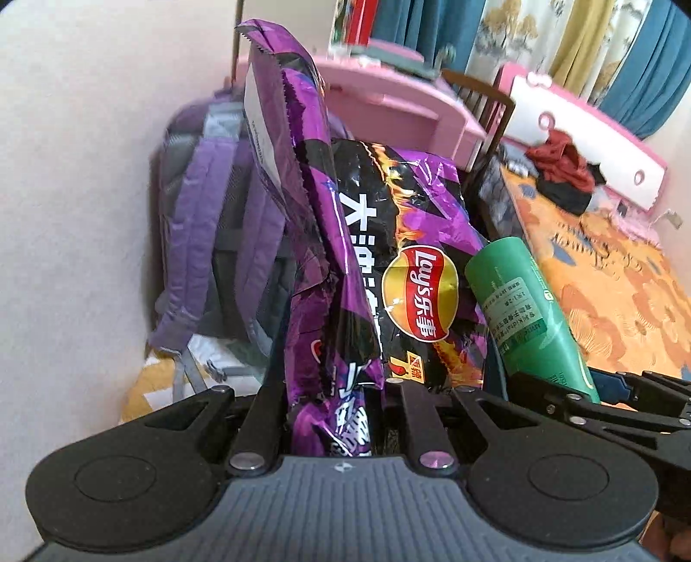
- Tell me how far into the scene pixel x=346, y=264 sits, measured from the camera.
A: 9 centimetres B: 16 centimetres C: 28 centimetres
- A
- Tell me the distance between the purple backpack located at x=216, y=243 and pixel x=499, y=258.
A: 40 centimetres B: 20 centimetres
- A
- delta depth pixel x=499, y=258 vs pixel x=508, y=436?
A: 16 centimetres B: 10 centimetres
- B
- what's the gap in depth from the purple backpack located at x=216, y=243 to pixel x=429, y=66
A: 62 centimetres B: 110 centimetres
- A
